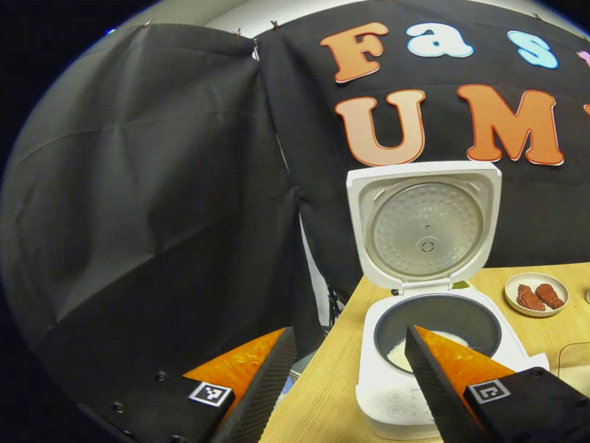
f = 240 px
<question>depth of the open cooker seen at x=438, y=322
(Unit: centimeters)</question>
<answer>33.3 cm</answer>
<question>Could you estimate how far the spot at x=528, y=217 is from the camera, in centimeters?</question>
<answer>46.2 cm</answer>
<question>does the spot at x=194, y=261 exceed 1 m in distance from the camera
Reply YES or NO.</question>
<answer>NO</answer>
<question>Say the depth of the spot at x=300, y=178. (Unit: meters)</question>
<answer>0.992 m</answer>
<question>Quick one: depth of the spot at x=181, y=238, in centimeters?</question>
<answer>57.0 cm</answer>
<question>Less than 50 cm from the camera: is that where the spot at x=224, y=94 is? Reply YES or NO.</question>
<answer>NO</answer>
